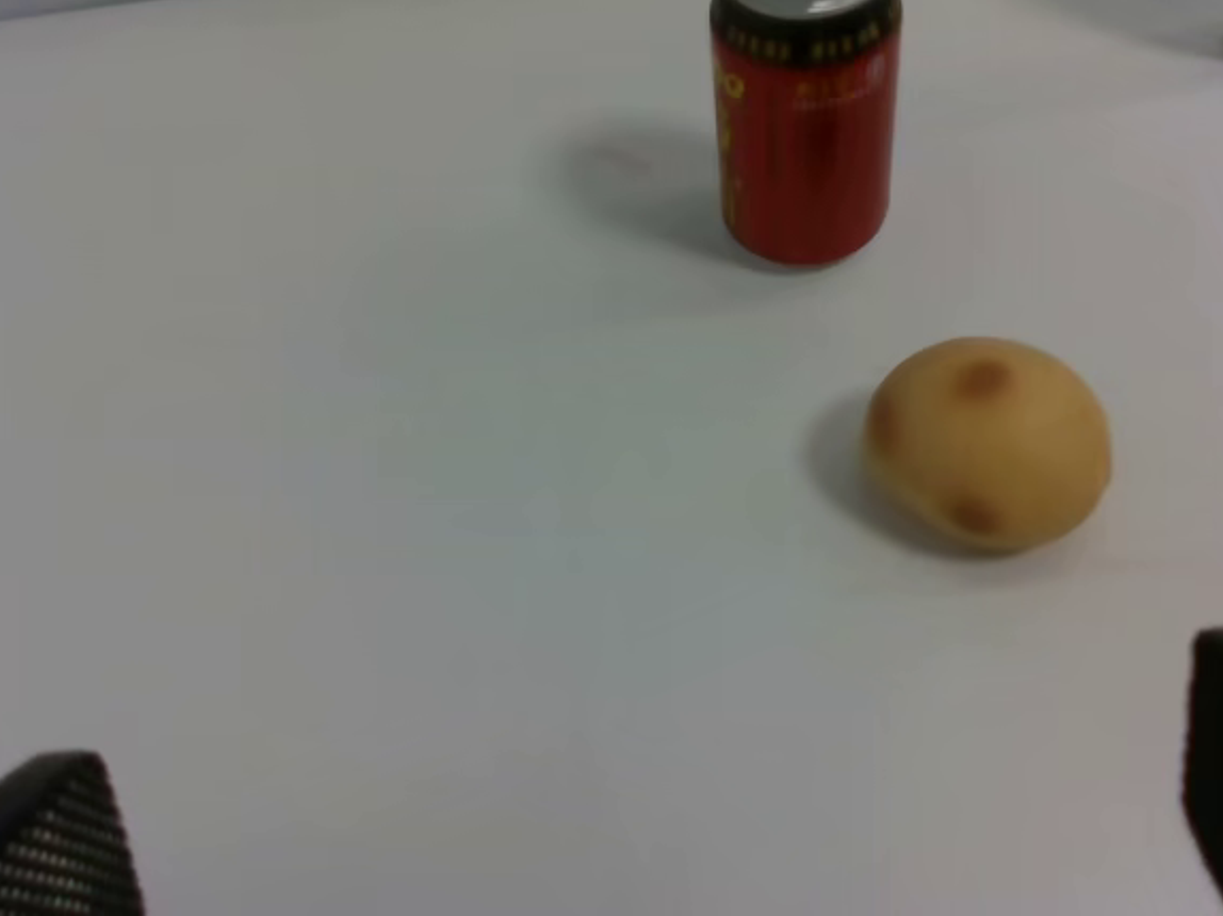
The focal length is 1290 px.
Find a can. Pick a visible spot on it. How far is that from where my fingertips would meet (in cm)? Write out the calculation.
Where the fingertips would meet: at (697, 727), depth ≈ 12.4 cm
Can: at (806, 96), depth ≈ 42.6 cm
Ahead = object depth − fingertip depth = 42.6 − 12.4 = 30.2 cm
Right of the fingertips ≈ 4.4 cm
Down from the fingertips ≈ -13.4 cm
Straight-line distance = √(ahead² + right² + down²) = √(30.2² + 4.4² + (-13.4)²) = 33.3 cm
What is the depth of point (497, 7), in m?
0.60
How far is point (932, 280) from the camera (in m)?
0.49
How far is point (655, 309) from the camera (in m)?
0.48
